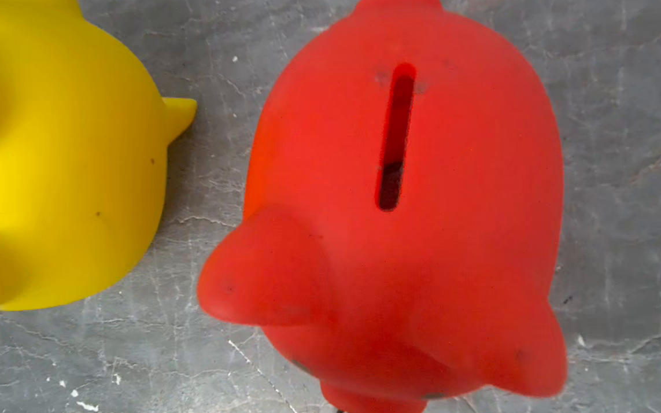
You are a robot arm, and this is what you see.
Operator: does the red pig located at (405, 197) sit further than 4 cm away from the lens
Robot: yes
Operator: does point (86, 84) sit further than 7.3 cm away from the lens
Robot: yes
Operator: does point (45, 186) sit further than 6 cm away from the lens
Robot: yes
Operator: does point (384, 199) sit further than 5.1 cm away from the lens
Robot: yes
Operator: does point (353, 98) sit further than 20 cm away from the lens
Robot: no
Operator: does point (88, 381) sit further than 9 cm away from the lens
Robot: yes
